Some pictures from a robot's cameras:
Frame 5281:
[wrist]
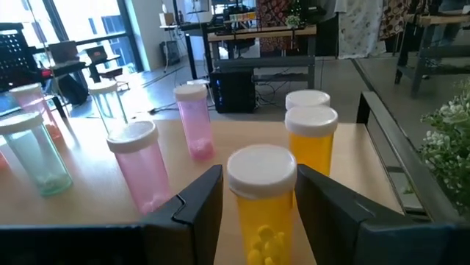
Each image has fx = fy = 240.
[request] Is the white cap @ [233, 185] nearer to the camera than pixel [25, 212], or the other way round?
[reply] the white cap @ [233, 185]
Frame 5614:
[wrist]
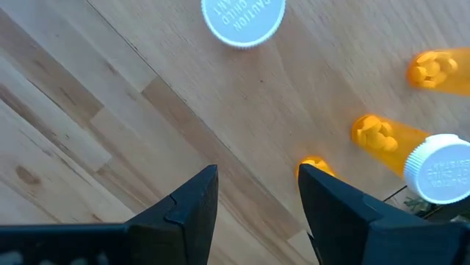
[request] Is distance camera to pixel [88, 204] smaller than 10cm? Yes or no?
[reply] no
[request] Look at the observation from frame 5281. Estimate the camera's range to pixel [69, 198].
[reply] 18.1cm
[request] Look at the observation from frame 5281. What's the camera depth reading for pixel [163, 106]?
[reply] 322.6cm
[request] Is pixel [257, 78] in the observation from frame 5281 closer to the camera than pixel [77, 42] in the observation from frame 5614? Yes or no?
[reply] no
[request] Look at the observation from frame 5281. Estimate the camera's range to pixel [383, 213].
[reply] 6.3cm
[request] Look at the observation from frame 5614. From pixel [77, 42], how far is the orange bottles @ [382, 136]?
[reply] 31.8cm
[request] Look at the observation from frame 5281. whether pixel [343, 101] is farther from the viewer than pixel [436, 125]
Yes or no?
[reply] yes
